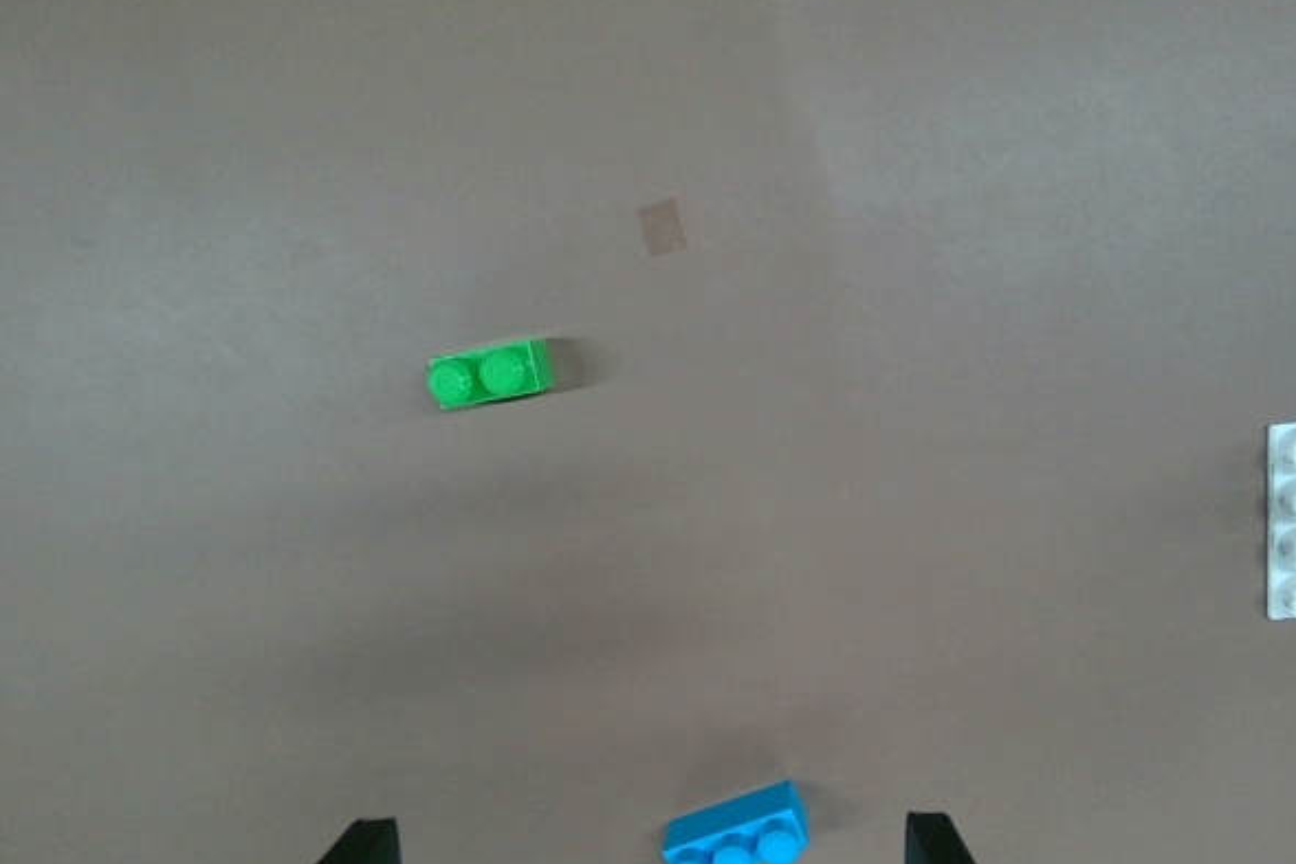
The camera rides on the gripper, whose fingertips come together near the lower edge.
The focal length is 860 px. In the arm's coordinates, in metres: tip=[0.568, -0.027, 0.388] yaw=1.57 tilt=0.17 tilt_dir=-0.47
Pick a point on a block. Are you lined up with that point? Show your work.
Block: at (720, 840)
Going straight down, the gripper lands at: (741, 460)
Gap right in the image ≈ -0.015 m
Gap up in the image ≈ -0.247 m
Image right, in the arm's axes = (cos(yaw), sin(yaw)) = (cos(1.57), sin(1.57)) = (0.001, 1.000)
Image up, in the arm's axes = (-sin(yaw), cos(yaw)) = (-1.000, 0.001)
Move = gap right × image right + gap up × image up = -0.015 × (0.001, 1.000) + (-0.247) × (-1.000, 0.001) = (0.247, -0.015) m
Target = tip + move = (0.568, -0.027) + (0.247, -0.015) = (0.815, -0.042) m
Length of the move = √(0.247² + (-0.015)²) = 0.247 m
Lined up (within 0.02 m)? 0.247 ≥ 0.02, so no
